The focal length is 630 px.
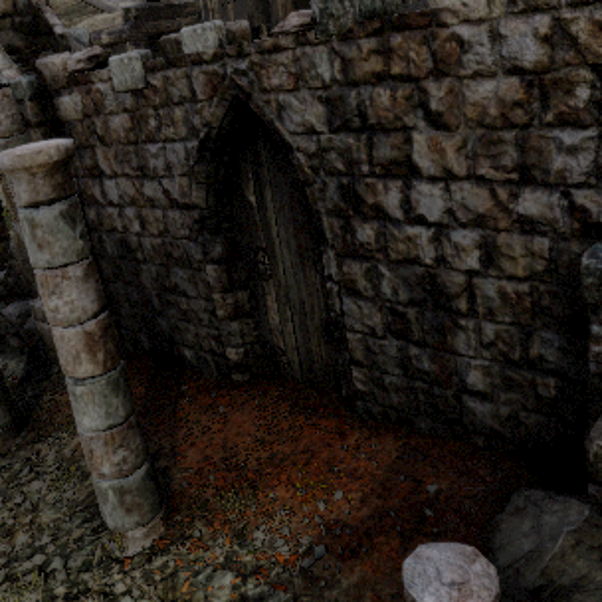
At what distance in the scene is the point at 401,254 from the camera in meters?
6.05

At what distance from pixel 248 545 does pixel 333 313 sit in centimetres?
252

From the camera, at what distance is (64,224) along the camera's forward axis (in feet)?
16.7

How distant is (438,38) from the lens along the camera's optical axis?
201 inches

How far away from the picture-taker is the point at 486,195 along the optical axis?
5.31 m

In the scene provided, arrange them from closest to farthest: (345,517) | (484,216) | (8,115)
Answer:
(484,216), (345,517), (8,115)

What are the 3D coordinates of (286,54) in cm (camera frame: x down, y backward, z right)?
(-238, -610, -15)

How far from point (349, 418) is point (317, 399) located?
69 cm

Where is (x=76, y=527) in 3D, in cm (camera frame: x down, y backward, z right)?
(239, -660, -237)

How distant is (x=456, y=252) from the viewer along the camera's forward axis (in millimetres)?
5670

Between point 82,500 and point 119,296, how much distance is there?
369 cm

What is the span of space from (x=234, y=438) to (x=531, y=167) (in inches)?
174

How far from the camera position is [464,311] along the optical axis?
5.84 metres

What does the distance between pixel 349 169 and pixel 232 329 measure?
3.03 meters

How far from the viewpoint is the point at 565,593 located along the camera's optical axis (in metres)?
4.40

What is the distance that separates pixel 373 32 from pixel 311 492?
4257 mm

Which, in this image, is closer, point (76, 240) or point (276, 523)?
point (76, 240)

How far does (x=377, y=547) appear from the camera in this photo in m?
5.40

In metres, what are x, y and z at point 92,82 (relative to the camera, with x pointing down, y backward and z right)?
(-2.85, -8.18, -2.73)

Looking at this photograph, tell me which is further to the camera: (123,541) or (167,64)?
(167,64)

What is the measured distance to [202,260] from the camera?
26.5 feet

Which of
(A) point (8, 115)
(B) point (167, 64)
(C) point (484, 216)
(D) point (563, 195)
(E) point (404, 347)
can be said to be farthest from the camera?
(A) point (8, 115)

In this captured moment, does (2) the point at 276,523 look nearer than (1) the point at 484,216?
No
